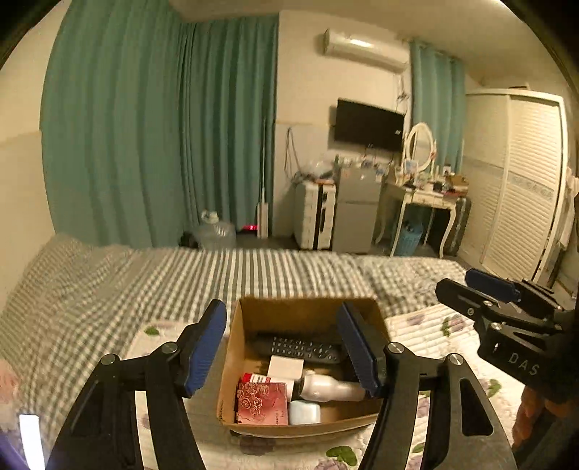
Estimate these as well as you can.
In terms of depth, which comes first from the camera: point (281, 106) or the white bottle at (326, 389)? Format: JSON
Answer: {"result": "white bottle at (326, 389)"}
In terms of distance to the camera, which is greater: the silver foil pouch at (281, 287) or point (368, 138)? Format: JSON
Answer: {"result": null}
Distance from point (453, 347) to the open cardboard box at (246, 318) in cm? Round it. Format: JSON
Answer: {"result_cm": 45}
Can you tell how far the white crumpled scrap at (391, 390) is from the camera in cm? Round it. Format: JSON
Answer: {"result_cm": null}
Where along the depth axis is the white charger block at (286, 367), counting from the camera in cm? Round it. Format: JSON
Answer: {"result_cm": 31}
